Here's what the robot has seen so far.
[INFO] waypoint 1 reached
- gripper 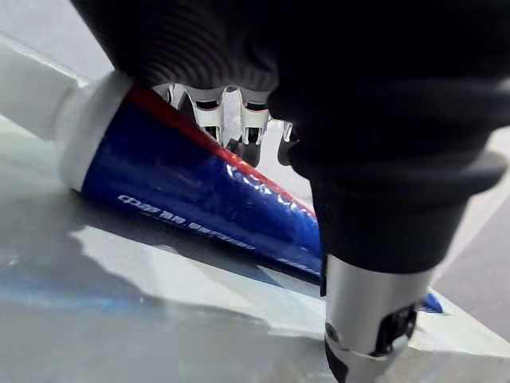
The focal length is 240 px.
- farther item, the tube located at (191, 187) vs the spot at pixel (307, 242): The spot at pixel (307, 242).
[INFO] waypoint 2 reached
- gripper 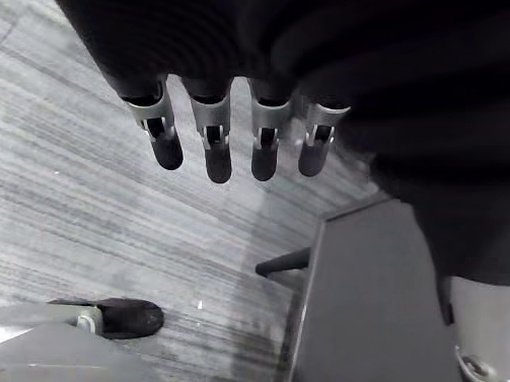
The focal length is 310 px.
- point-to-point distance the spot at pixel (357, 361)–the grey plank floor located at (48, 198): 534 mm.
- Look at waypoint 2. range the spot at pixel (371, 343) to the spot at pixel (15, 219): 555 mm.
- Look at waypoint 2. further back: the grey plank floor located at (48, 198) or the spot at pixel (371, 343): The grey plank floor located at (48, 198).
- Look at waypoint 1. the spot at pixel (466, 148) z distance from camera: 46 mm.
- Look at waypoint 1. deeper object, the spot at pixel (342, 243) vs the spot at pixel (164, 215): The spot at pixel (164, 215).
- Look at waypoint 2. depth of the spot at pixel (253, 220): 692 mm.
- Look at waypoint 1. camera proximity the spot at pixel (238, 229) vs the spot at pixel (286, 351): The spot at pixel (286, 351).
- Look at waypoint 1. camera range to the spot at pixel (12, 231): 75 mm.
